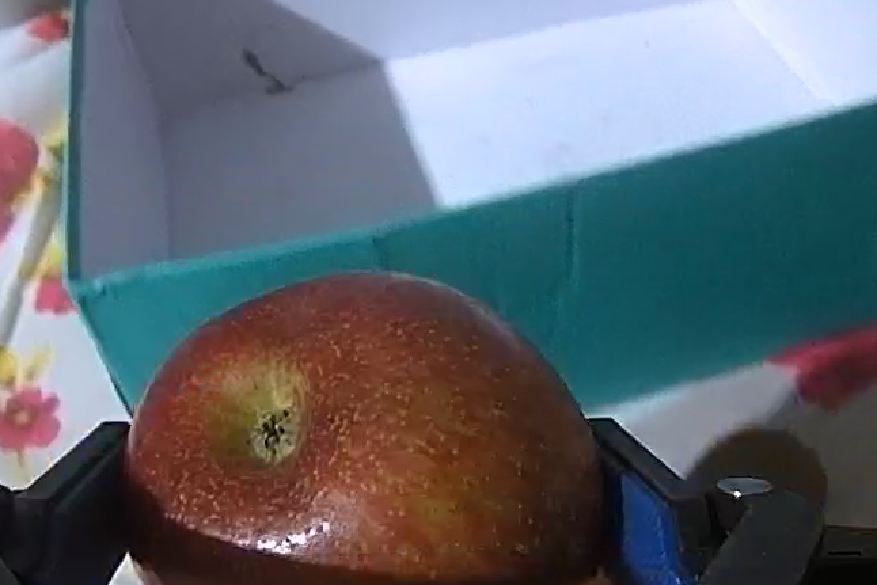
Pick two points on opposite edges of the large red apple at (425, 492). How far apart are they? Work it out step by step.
Real size ≈ 5.6 cm
Opposite edges: (129, 492), (600, 492)
Size in the image = 600 - 129 = 471 px
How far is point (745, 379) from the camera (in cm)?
31.7
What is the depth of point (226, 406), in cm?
11.5
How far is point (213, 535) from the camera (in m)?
0.11
